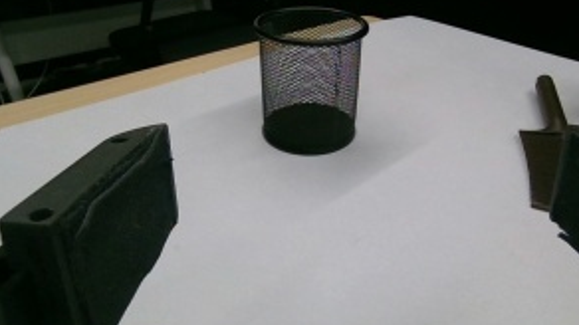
[request] Am I right that the cup at (312, 104) is wider than 4 in? Reply YES or NO.
[reply] NO
[request] I'd like the real length of the cup at (312, 104), please.
[reply] 5.1 in
[request] How much distance separates the camera from the cup at (312, 104)?
[reply] 13.2 in
[request] What distance separates the long dark brown utensil at (540, 139) from the camera?
[reply] 15.1 in
[request] Distance between the cup at (312, 104) and the long dark brown utensil at (540, 139) please
[reply] 8.2 in
